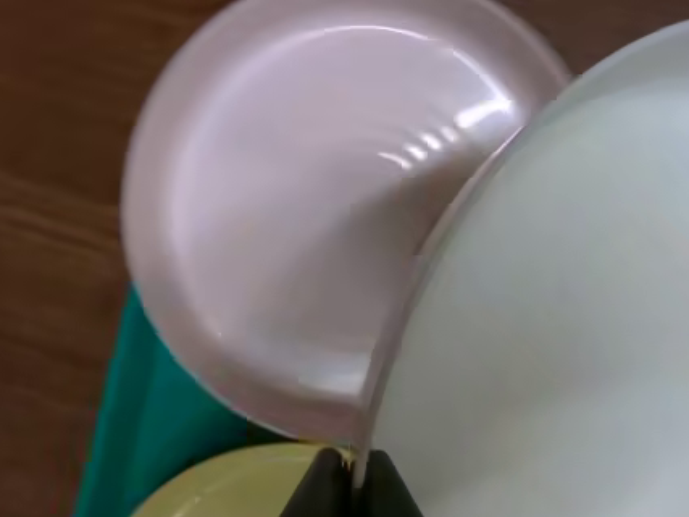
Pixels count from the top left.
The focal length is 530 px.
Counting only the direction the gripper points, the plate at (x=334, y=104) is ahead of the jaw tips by 16 centimeters.
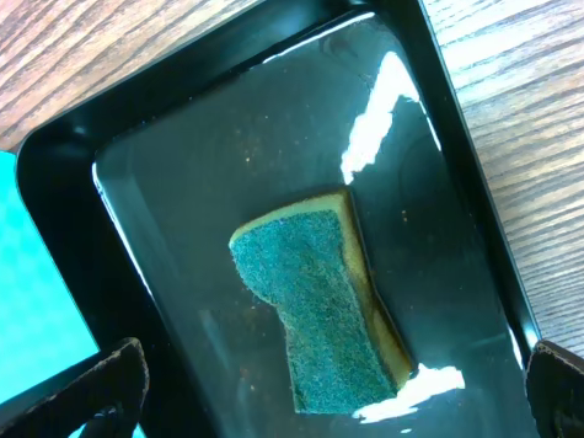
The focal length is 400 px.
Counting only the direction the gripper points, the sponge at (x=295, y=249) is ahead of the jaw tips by 7 centimeters.
